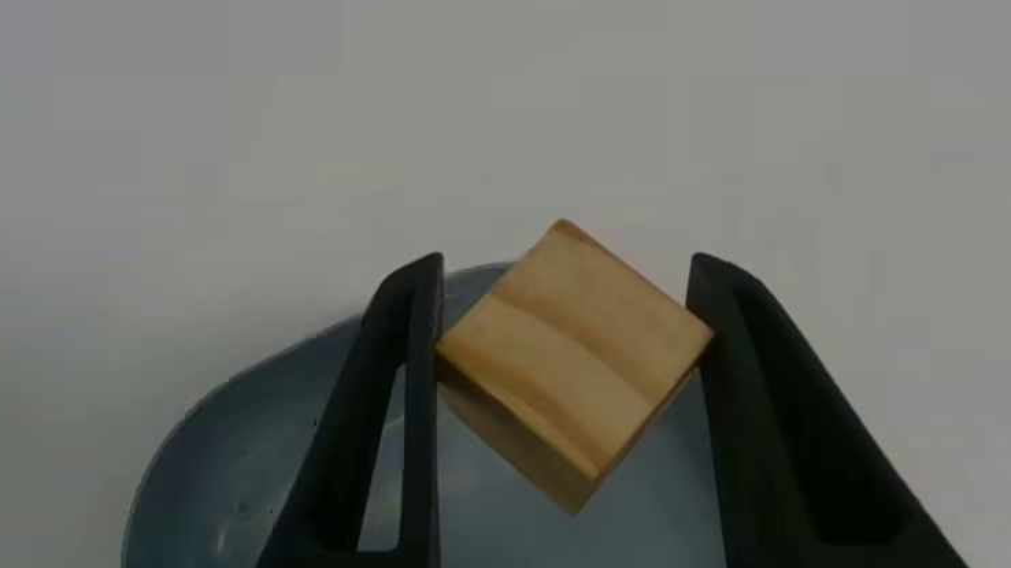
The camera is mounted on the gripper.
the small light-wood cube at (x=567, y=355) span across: 2.5 centimeters
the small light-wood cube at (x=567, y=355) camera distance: 10.7 centimeters
